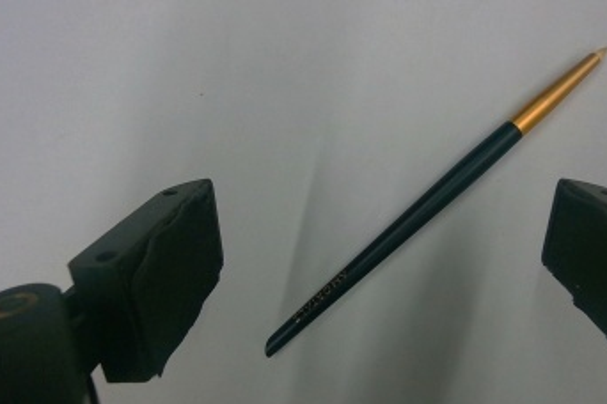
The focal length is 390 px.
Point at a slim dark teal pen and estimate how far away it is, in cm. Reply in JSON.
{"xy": [405, 220], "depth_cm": 12.7}
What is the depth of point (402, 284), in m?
0.131
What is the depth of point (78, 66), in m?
0.138
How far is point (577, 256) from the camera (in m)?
0.087
